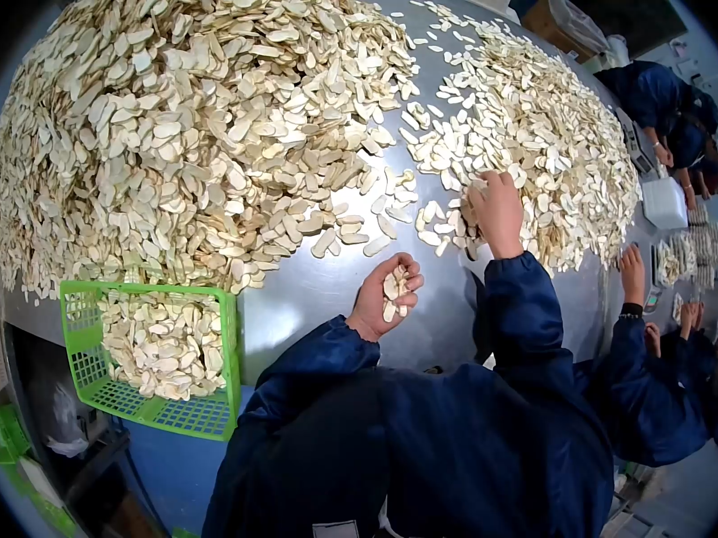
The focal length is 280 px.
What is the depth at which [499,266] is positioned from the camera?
0.355m

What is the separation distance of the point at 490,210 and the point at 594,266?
44.8 centimetres

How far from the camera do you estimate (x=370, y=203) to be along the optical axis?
16.94 inches

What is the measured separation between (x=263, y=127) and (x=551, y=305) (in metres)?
0.479

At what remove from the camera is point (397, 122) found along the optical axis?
0.443m

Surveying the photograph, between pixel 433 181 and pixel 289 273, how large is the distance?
0.928ft

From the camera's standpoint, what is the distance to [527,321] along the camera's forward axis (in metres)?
0.333

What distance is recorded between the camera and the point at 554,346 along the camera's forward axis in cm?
32.3

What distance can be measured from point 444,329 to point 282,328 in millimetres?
264

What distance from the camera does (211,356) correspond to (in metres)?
0.367

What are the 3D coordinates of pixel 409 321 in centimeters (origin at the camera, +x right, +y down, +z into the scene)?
(8.0, 8.2, 43.0)

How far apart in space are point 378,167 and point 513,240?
0.791 ft

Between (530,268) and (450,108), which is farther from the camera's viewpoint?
(450,108)

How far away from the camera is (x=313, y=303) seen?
1.349 feet

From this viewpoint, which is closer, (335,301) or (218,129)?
(218,129)

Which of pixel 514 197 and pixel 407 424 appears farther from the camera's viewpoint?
pixel 514 197

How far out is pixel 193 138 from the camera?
0.810ft

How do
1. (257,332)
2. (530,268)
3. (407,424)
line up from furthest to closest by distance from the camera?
(257,332), (530,268), (407,424)

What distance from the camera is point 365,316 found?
15.01 inches

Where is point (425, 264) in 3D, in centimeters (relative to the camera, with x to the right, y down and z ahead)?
(10.8, -0.8, 44.4)

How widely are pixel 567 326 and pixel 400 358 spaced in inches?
16.55

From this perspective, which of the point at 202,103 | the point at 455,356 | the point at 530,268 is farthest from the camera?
the point at 455,356

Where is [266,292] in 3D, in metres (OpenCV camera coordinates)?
(-0.141, 0.035, 0.405)
